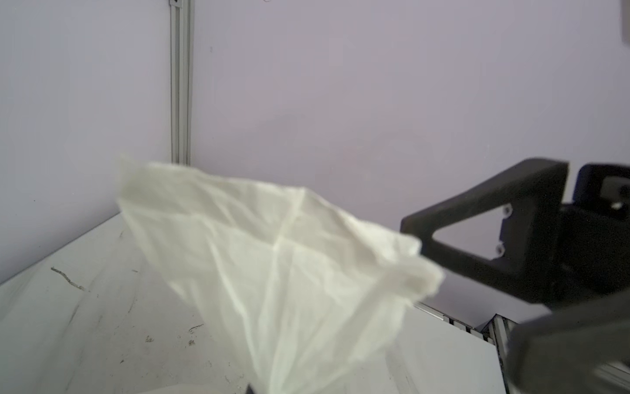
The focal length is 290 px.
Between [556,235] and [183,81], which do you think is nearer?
[556,235]

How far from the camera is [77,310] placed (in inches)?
14.59

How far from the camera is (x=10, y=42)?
0.301 m

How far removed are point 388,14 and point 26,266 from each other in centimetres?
66.1

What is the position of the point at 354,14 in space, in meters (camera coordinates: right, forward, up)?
(0.057, 0.453, 0.259)

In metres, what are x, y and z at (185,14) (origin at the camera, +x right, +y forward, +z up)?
(-0.237, 0.508, 0.311)

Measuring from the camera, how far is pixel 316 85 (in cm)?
51.3

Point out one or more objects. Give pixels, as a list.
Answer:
- white handle strip (276, 263)

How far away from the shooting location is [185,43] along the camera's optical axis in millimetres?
534

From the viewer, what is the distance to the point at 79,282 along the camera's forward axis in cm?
40.1

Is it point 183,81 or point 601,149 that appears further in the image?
point 183,81

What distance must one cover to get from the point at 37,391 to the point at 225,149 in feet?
1.514

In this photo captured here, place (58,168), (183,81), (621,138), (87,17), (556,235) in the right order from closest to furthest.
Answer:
(556,235) → (87,17) → (58,168) → (621,138) → (183,81)

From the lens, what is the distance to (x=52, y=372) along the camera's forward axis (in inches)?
12.18

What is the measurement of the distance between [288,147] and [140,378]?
1.368 ft

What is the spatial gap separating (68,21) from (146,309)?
1.265ft

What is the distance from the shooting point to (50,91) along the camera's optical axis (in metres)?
0.360

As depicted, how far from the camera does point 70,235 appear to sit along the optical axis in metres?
0.463
